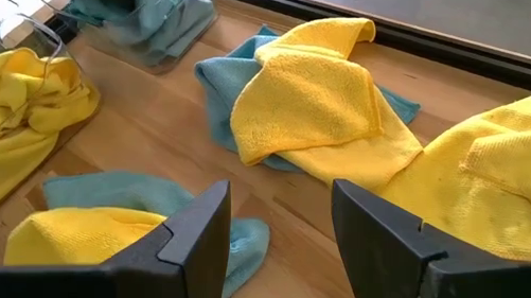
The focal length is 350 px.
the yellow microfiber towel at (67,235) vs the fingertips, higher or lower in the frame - lower
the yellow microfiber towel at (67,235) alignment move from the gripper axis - left 17 cm, down 13 cm
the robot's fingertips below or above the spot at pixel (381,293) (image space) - above
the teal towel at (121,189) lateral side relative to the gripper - left
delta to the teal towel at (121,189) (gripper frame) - left 15 cm, down 13 cm, forward 23 cm
